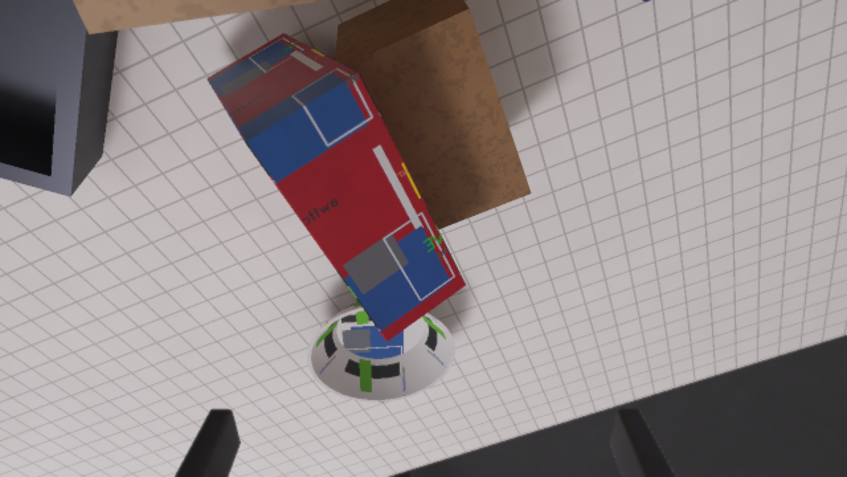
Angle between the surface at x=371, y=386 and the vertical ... 33°
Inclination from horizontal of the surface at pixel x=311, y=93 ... 89°
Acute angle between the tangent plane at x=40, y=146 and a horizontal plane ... 90°
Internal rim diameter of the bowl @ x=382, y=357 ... 3.3 in
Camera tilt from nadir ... 38°
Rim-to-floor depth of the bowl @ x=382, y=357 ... 0.9 in
